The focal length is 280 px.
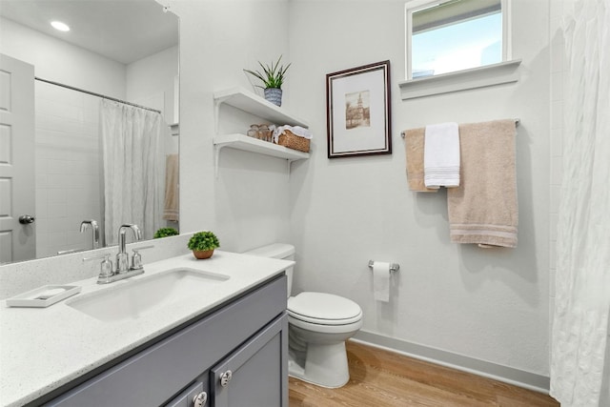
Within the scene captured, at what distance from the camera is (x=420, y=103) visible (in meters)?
1.81

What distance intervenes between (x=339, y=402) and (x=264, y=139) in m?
1.58

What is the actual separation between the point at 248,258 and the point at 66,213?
0.69 meters

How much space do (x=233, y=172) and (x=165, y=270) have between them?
77 cm

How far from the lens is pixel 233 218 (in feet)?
5.62

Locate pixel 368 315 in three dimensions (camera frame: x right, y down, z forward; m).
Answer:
(0.46, 0.82, 2.01)

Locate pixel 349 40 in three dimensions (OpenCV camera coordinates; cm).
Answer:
(33, -120, 203)

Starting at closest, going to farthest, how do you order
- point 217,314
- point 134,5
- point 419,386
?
1. point 217,314
2. point 134,5
3. point 419,386

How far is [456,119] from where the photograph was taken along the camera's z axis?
1712mm

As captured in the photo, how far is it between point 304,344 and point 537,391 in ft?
4.36

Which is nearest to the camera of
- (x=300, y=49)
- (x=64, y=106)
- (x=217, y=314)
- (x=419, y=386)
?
(x=217, y=314)

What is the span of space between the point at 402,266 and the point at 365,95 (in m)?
1.22

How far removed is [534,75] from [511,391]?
1758 millimetres

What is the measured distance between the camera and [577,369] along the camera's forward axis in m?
1.04

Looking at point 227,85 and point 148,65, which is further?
point 227,85

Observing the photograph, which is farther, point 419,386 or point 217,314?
point 419,386

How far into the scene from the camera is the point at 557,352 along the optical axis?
1.22m

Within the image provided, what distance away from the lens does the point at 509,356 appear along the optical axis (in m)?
1.62

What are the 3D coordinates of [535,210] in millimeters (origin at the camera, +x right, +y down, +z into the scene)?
(1289, 37, 1553)

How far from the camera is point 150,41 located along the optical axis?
1.23 m

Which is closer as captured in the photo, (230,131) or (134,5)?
(134,5)

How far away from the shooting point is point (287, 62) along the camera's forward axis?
2.27m

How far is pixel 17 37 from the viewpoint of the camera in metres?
0.87
